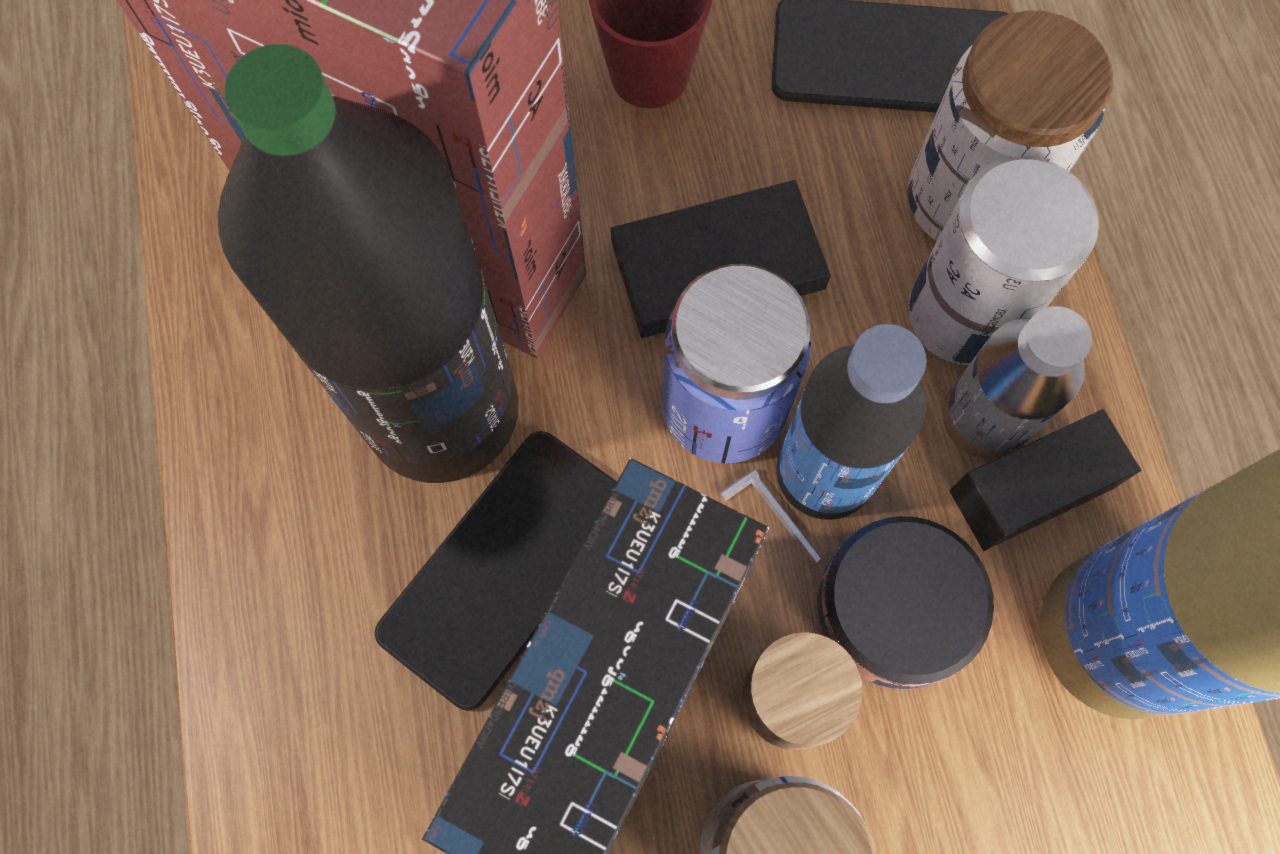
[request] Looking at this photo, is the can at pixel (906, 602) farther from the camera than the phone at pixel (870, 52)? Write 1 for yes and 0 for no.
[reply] 0
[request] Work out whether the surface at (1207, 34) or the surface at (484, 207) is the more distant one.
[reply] surface at (1207, 34)
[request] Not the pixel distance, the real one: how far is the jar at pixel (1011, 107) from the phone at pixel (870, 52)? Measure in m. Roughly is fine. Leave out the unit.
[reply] 0.17
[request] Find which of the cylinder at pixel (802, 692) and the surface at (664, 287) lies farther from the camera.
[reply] surface at (664, 287)
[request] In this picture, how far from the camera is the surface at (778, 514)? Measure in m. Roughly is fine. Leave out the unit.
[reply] 0.63
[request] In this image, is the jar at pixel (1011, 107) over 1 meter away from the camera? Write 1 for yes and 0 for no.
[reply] 0
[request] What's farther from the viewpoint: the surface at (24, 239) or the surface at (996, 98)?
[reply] surface at (24, 239)
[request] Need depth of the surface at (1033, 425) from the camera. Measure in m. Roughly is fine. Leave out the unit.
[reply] 0.59
